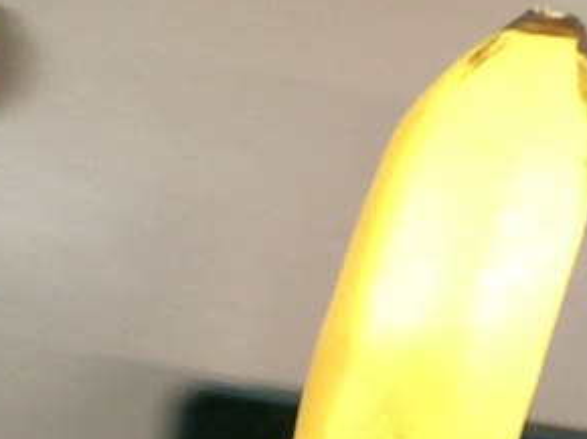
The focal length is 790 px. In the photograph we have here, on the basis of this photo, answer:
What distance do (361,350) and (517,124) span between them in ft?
0.137

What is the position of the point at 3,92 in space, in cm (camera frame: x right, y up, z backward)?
(-14.1, 6.1, -42.9)

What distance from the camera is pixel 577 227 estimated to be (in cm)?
12.0

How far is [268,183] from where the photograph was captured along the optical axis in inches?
16.24

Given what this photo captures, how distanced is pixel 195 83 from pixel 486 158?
1.051 ft

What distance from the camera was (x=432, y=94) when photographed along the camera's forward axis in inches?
5.00

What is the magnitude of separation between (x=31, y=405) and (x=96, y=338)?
0.149ft

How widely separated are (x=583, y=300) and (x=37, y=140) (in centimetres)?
28.9

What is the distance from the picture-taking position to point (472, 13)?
0.415 meters

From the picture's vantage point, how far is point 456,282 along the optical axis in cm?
11.6

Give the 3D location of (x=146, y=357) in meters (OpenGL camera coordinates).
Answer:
(-0.072, -0.070, -0.406)

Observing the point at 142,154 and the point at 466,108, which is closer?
the point at 466,108

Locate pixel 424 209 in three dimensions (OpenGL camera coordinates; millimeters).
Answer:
(20, 2, -118)

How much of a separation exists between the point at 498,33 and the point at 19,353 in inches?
13.61

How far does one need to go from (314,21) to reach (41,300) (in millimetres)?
197

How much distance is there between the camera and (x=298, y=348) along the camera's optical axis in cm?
40.0

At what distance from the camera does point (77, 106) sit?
42.5 centimetres

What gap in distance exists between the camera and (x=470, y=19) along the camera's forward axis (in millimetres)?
415

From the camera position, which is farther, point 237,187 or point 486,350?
point 237,187

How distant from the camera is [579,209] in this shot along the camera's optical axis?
11.9 centimetres
